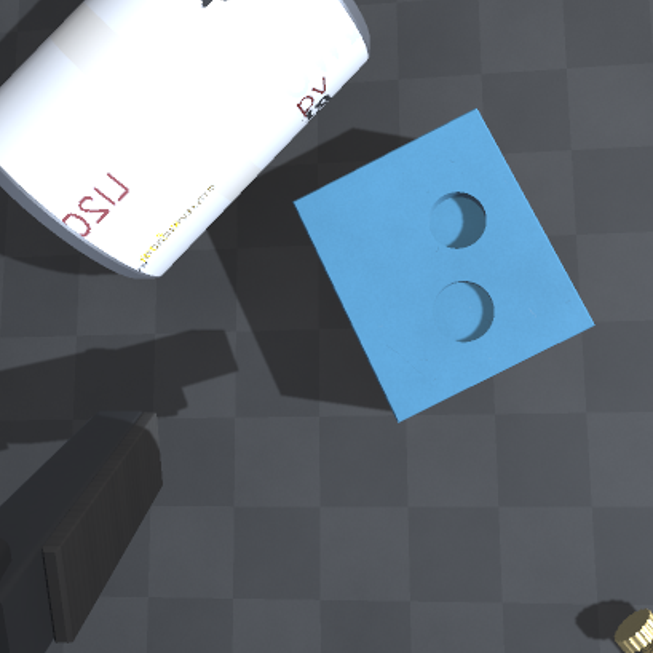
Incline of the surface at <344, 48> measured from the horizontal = 77°
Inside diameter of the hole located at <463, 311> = 2 cm
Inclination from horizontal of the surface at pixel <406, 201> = 0°
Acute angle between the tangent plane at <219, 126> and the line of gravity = 35°
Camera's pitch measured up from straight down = 12°
